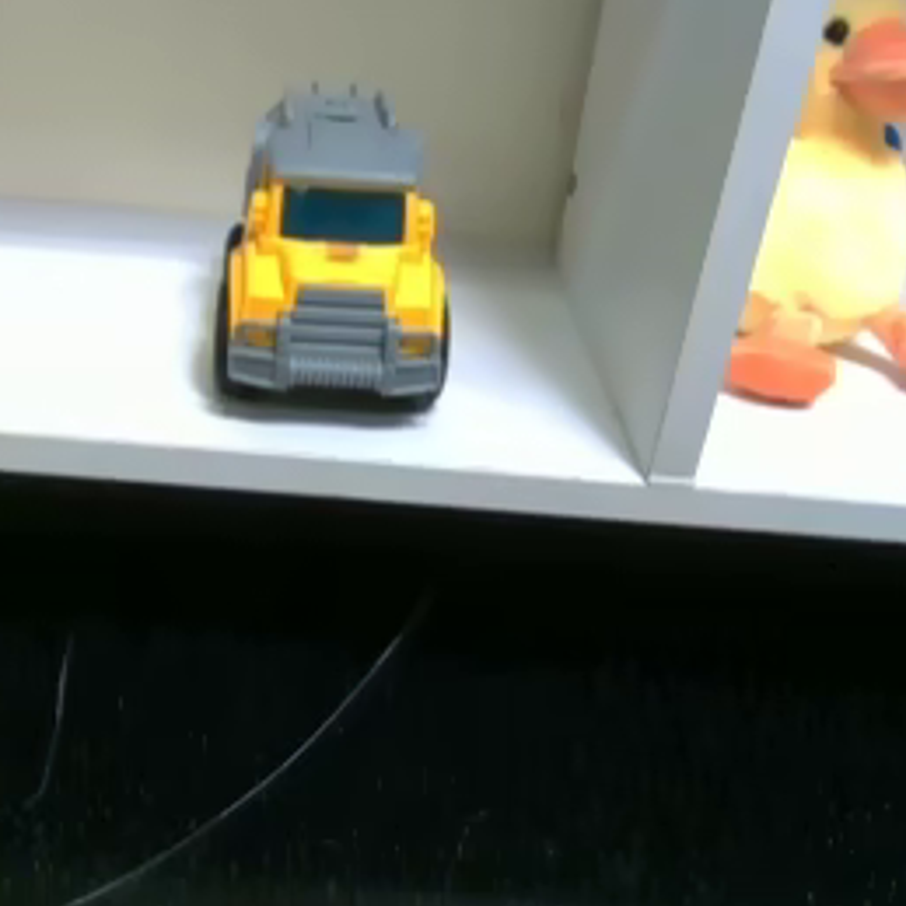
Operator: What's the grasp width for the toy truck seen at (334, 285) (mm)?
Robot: 52 millimeters.
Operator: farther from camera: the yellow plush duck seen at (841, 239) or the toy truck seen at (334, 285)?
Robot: The yellow plush duck.
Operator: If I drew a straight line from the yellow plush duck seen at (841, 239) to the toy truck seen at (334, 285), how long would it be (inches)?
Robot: 6.7 inches.
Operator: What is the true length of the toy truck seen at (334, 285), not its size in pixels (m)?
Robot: 0.082 meters.
